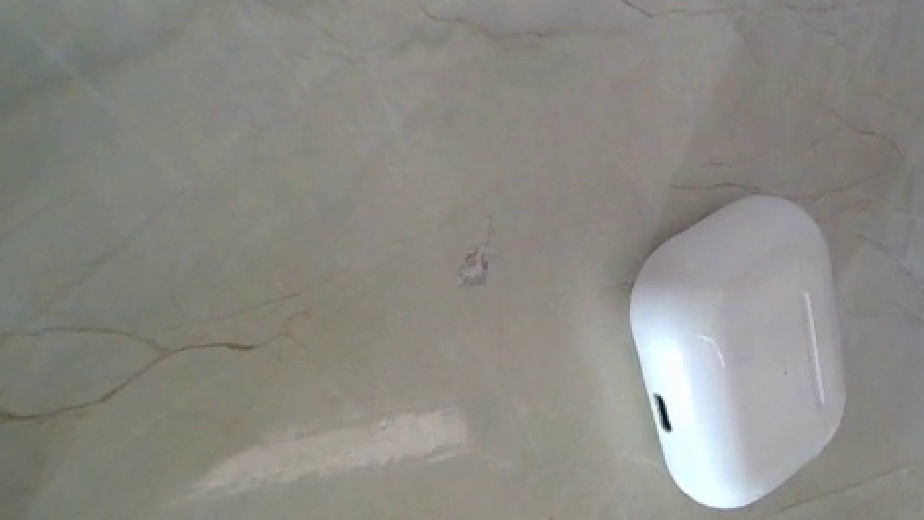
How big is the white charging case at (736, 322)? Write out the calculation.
Real span ≈ 5.6 cm
Edge pixels: (712, 214), (773, 487)
Span in pixels = √((773 - 712)² + (487 - 214)²) = 280 px
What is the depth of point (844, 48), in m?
0.171
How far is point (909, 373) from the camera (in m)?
0.215
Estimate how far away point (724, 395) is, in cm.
14.0
